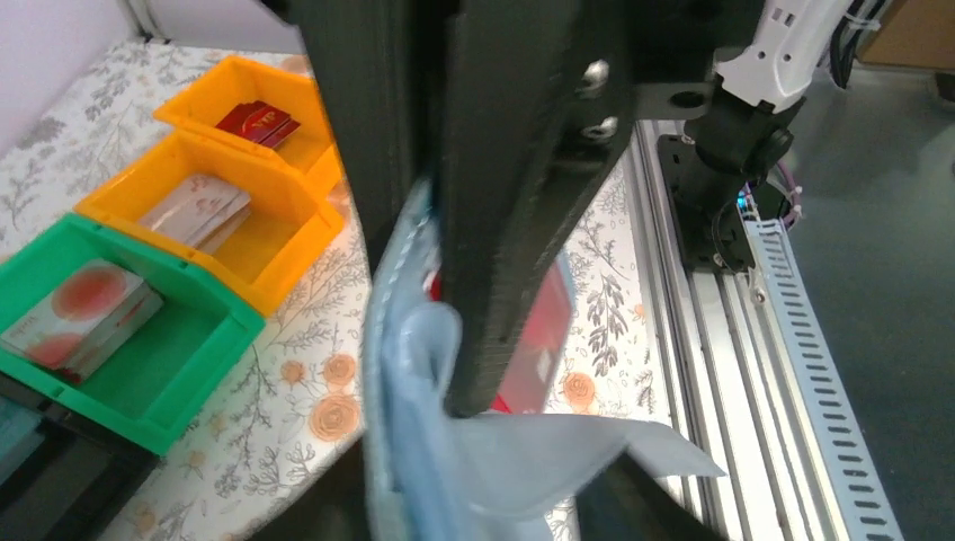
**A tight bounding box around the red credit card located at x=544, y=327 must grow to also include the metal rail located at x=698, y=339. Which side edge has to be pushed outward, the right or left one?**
right

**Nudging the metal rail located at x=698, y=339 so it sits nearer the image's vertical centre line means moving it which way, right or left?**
left

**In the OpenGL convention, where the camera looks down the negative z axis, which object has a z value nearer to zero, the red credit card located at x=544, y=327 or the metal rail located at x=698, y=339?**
the red credit card

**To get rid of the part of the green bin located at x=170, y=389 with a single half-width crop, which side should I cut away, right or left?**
left

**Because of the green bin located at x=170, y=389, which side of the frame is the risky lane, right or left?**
left

